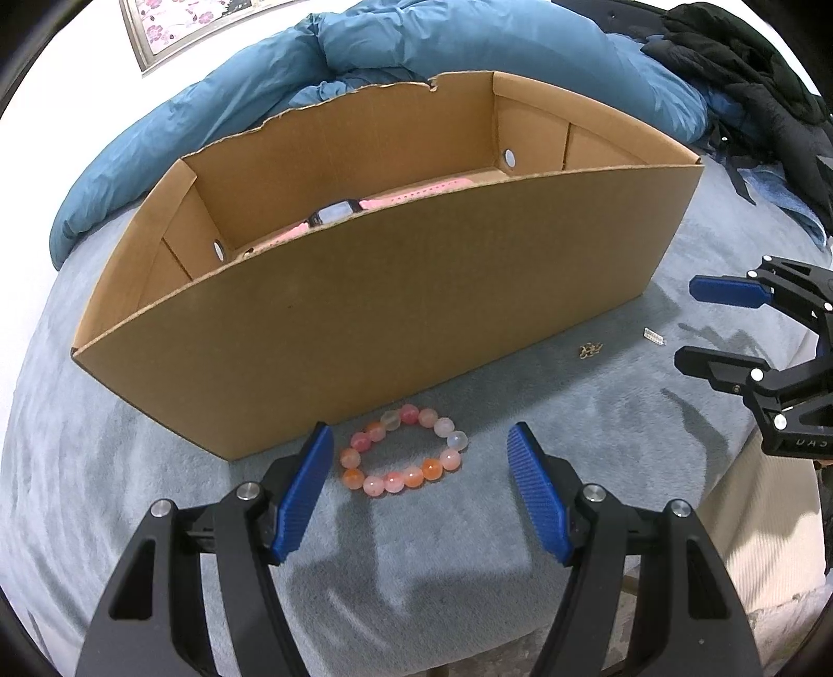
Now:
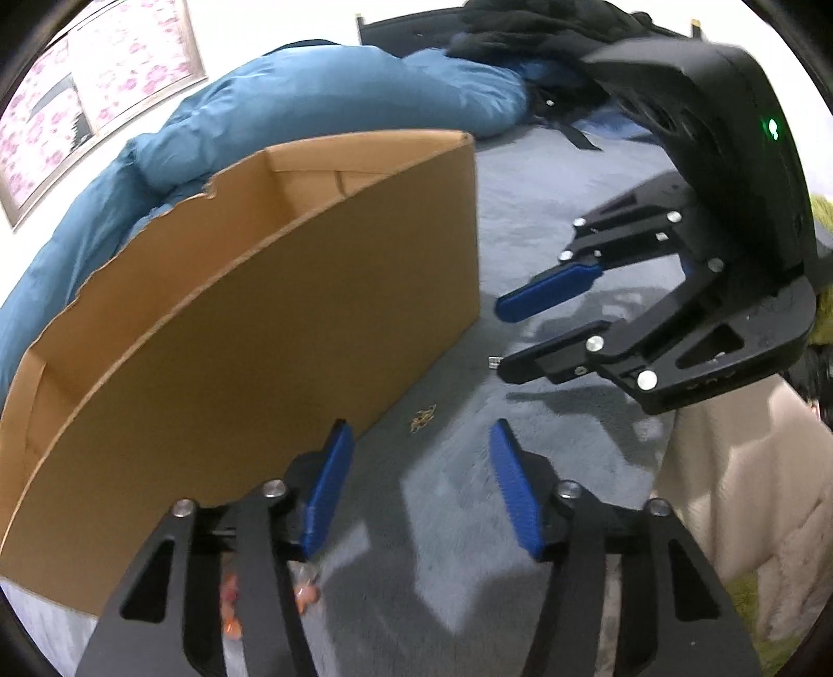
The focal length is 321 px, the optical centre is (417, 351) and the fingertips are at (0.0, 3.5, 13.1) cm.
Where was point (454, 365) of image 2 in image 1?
[616, 322]
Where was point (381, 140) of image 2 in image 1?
[629, 123]
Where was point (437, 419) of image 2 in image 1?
[599, 355]
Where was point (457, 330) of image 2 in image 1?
[622, 299]
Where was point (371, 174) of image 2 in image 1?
[610, 144]
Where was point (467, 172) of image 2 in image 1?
[696, 188]
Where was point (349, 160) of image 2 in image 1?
[590, 121]
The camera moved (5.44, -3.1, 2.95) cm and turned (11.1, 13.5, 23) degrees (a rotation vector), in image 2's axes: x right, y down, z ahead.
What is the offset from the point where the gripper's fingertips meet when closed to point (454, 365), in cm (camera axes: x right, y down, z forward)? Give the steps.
Same point in image 1: (616, 322)
Lens distortion: too large to triangulate
Depth ≈ 17.5 cm
Right of the camera = (x − centre x) × depth ÷ focal length = (454 − 417) × 17.5 ÷ 321 = 2.0 cm
Down from the camera = (y − centre y) × depth ÷ focal length = (365 − 351) × 17.5 ÷ 321 = 0.8 cm
From the fingertips = (right, down, depth) − fingertips = (2.0, 0.8, 17.5) − (0.0, 3.5, 13.1) = (2.0, -2.7, 4.4) cm
Between the fingers? no
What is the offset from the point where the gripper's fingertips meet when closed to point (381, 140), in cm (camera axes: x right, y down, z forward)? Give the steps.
Same point in image 1: (629, 123)
Lens distortion: too large to triangulate
Depth ≈ 14.6 cm
Right of the camera ≈ -1.9 cm
Down from the camera ≈ -11.5 cm
From the fingertips = (right, down, depth) − fingertips = (-1.9, -11.5, 14.6) − (0.0, 3.5, 13.1) = (-1.9, -15.0, 1.5) cm
Between the fingers? no
